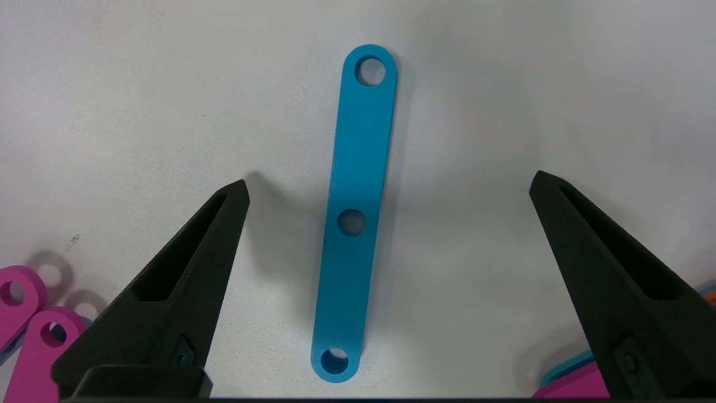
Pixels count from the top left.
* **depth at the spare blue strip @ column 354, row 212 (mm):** 130
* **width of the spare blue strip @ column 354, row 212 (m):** 0.018
